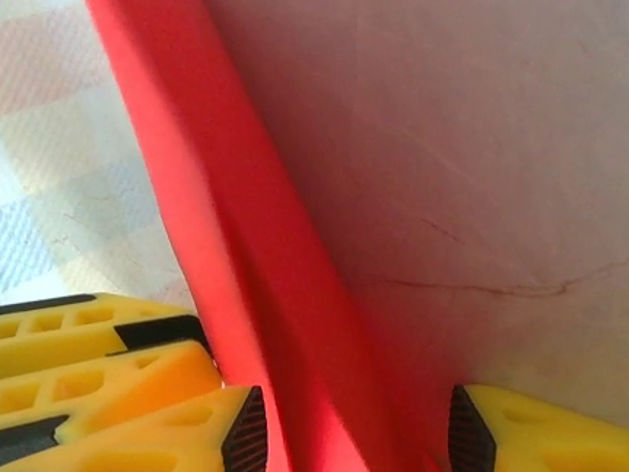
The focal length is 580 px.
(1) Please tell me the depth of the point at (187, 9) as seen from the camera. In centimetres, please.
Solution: I'd say 9.6 centimetres.
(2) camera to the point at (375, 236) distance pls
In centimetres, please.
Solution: The camera is 9.2 centimetres from the point at (375, 236).
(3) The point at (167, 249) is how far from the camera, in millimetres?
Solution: 166 millimetres or so.
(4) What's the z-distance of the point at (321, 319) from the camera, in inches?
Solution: It's about 4.1 inches away.
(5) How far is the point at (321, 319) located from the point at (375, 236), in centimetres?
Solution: Roughly 2.0 centimetres in a straight line.
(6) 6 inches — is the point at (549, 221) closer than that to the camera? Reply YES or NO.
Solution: YES.
